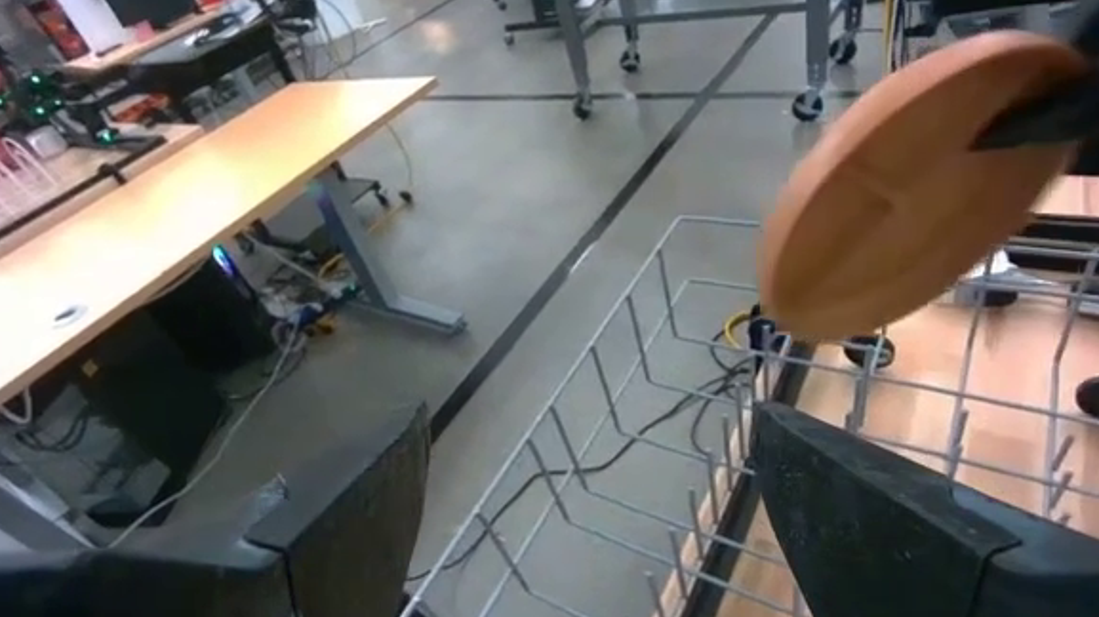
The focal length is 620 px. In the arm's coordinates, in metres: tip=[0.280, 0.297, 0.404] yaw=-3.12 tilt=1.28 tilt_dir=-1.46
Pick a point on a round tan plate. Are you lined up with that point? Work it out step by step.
Round tan plate: at (901, 204)
Going straight down, the gripper lands: below the image
Gap right in the image ≈ 0.165 m
Gap up in the image ≈ 0.239 m
Image right, in the arm's axes = (cos(yaw), sin(yaw)) = (cos(-3.12), sin(-3.12)) = (-1.000, -0.022)
Image up, in the arm's axes = (-sin(yaw), cos(yaw)) = (0.022, -1.000)
Move = gap right × image right + gap up × image up = 0.165 × (-1.000, -0.022) + 0.239 × (0.022, -1.000) = (-0.160, -0.243) m
New position = tip + move = (0.280, 0.297) + (-0.160, -0.243) = (0.120, 0.054) m
Length of the move = √((-0.160)² + (-0.243)²) = 0.291 m
Lined up (within 0.02 m)? 0.291 ≥ 0.02, so no
